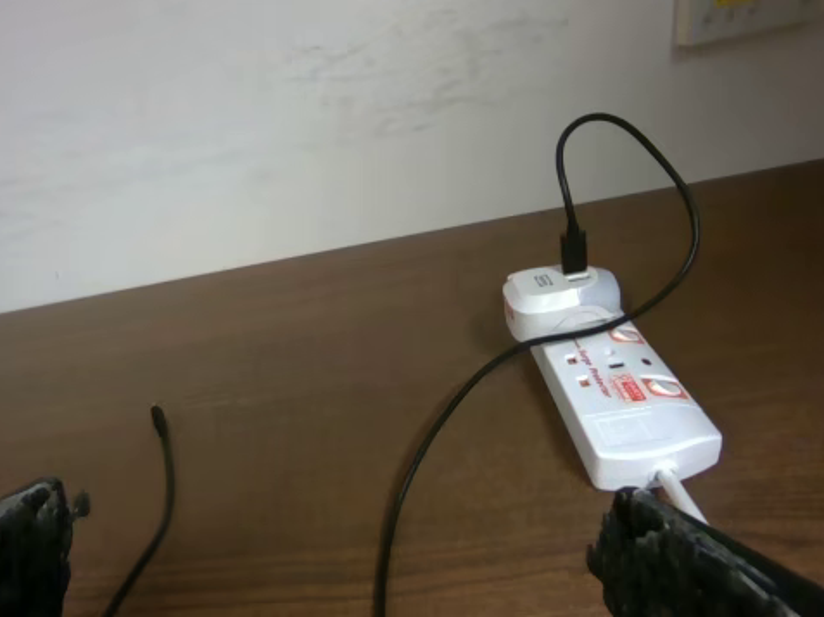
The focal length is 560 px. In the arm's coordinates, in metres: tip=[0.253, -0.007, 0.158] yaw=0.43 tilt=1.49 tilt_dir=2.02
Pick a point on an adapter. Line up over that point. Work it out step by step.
Adapter: at (645, 434)
Where the gripper would land: below the picture
Gap right in the picture ≈ 0.123 m
Gap up in the picture ≈ 0.151 m
Picture right, in the arm's axes = (cos(yaw), sin(yaw)) = (cos(0.43), sin(0.43)) = (0.909, 0.417)
Picture up, in the arm's axes = (-sin(yaw), cos(yaw)) = (-0.417, 0.909)
Move = gap right × picture right + gap up × picture up = 0.123 × (0.909, 0.417) + 0.151 × (-0.417, 0.909) = (0.049, 0.189) m
New position = tip + move = (0.253, -0.007) + (0.049, 0.189) = (0.302, 0.182) m
Distance to move = √(0.049² + 0.189²) = 0.195 m
Lined up before moving (within 0.02 m)? 0.195 ≥ 0.02, so no
